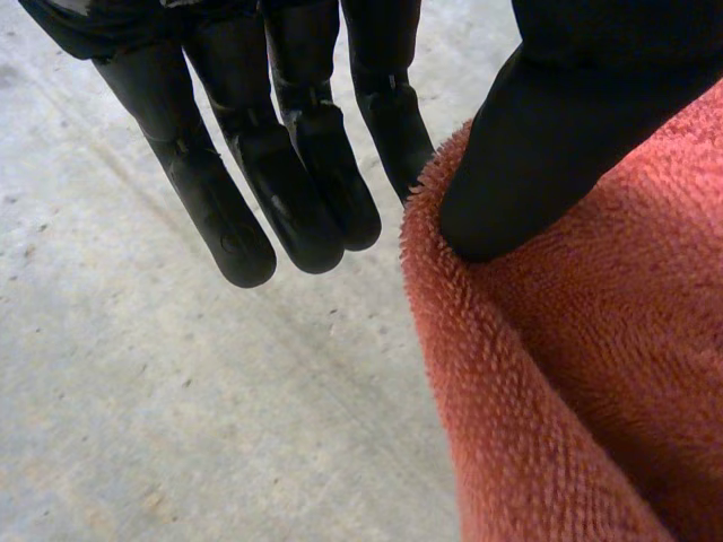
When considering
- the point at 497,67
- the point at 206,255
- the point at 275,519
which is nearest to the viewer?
the point at 275,519

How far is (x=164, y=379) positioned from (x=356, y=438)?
265mm

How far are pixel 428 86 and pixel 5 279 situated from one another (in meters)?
0.75

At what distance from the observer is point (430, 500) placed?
0.59 m

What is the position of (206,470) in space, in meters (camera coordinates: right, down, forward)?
(-0.195, 0.244, 0.549)

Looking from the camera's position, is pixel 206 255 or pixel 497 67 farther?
pixel 497 67

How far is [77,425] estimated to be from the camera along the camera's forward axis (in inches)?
21.22

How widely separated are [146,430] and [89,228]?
0.30 meters

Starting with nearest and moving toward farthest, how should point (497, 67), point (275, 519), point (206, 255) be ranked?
point (275, 519), point (206, 255), point (497, 67)

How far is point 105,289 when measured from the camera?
0.60 meters

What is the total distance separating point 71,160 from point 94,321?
0.838ft

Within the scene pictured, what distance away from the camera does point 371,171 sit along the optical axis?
2.472 feet

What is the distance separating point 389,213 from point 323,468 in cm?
39.6

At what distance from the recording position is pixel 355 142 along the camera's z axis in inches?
30.25

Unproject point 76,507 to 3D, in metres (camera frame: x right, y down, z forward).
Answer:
(-0.332, 0.271, 0.510)

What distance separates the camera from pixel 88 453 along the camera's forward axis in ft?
1.74

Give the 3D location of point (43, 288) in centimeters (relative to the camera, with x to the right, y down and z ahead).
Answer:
(-42.5, 1.8, 58.6)

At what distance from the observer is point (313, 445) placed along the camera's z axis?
584 mm

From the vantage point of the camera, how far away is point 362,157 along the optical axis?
0.76m

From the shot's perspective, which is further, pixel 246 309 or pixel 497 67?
pixel 497 67

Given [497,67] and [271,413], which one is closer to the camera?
[271,413]

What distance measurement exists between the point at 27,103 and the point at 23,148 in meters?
0.08

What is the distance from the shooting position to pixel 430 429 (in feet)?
2.04
